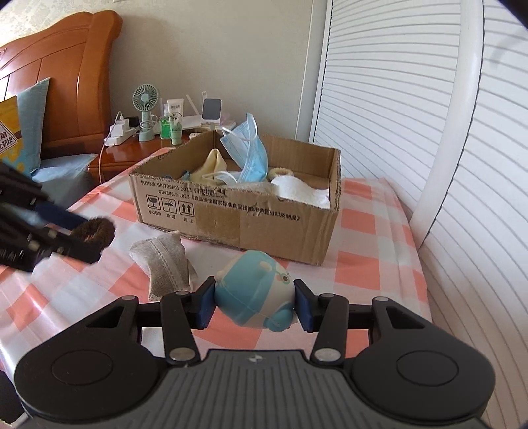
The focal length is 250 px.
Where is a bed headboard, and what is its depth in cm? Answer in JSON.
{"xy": [72, 72], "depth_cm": 60.3}
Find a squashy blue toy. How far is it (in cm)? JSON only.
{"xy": [255, 289], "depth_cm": 11.4}
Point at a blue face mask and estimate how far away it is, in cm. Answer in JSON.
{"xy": [243, 143], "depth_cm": 37.2}
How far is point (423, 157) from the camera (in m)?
0.378
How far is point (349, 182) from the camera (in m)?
0.464
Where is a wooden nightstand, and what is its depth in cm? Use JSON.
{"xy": [116, 158], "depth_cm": 66.3}
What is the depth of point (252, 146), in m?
0.369
